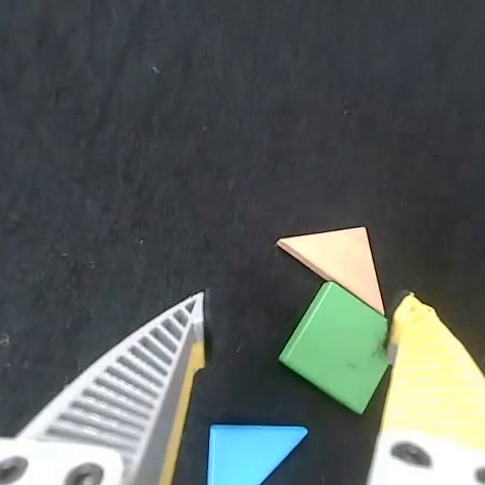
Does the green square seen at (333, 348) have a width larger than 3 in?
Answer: No.
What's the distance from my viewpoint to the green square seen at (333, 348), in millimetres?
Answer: 166
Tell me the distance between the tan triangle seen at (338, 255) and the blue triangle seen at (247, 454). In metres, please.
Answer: 0.079
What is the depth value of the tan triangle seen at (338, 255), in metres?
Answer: 0.178
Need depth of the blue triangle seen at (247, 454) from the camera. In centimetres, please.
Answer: 15.9
